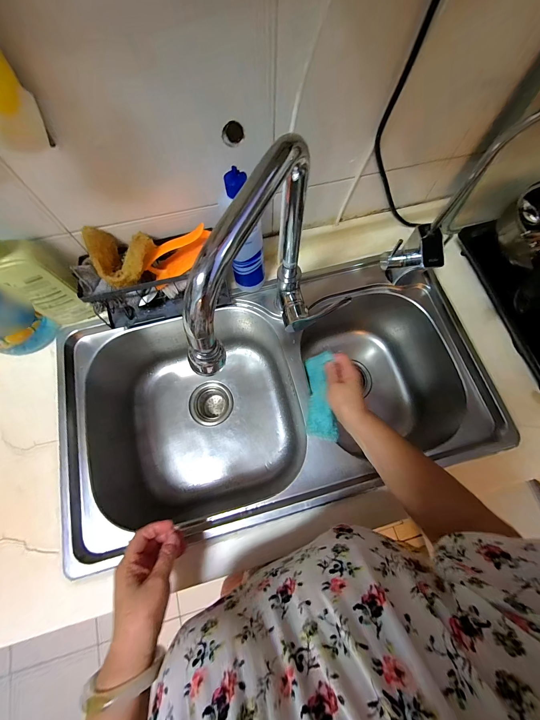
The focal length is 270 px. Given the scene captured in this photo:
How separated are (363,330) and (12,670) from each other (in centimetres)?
173.1

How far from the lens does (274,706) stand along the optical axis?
19.2cm

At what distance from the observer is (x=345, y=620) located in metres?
0.222

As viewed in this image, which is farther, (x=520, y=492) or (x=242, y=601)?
(x=520, y=492)

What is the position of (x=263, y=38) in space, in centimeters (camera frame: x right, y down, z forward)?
(-0.7, -33.9, 28.4)

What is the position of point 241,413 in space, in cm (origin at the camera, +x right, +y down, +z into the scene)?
(-7.2, 13.5, 68.2)

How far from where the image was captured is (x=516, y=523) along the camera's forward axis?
50.9cm

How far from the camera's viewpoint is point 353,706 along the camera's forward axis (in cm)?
17.2

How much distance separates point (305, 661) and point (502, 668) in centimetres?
13.4

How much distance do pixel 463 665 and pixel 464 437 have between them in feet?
1.391

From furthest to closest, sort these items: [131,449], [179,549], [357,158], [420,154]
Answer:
[131,449] → [420,154] → [357,158] → [179,549]

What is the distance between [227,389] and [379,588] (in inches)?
20.37

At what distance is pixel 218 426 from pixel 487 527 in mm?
527

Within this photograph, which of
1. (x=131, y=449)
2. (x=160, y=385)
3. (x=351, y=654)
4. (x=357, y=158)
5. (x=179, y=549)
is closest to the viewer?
(x=351, y=654)

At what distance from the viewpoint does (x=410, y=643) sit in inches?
7.62

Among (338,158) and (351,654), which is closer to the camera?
(351,654)

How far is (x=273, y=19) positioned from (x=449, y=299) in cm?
51.2

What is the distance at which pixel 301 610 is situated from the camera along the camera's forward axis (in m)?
0.249

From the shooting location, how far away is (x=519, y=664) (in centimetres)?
15.7

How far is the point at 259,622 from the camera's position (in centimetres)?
25.7

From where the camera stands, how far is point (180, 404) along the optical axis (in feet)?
2.336

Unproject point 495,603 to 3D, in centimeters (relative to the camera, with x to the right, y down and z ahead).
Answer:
(15.8, 17.1, 19.0)
